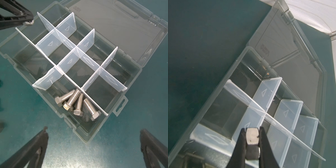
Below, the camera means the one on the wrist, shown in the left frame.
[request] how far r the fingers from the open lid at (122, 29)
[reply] Estimated at 31.6 cm.
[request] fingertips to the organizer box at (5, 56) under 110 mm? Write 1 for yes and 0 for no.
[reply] 0
